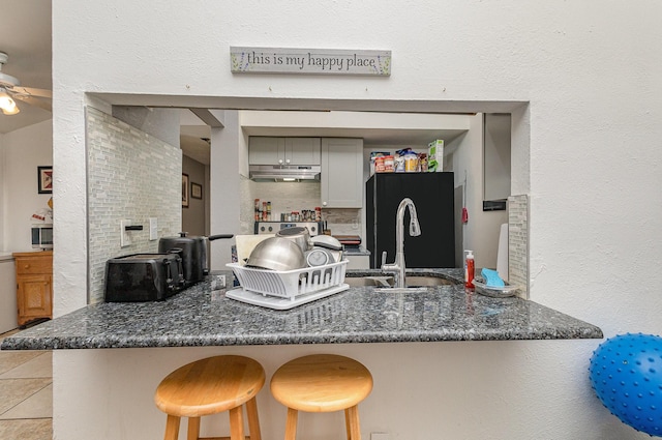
Based on the photo, the length of the wooden sign near 310,61 is estimated at 0.559 m.
Physically, the black toaster near 143,277 is about 0.270 m in length.
Of the kitchen sink basin near 390,282 and the wooden sign near 310,61, the shallower in depth is the wooden sign.
Physically, the dish drying rack near 288,284 is about 0.418 m in length.
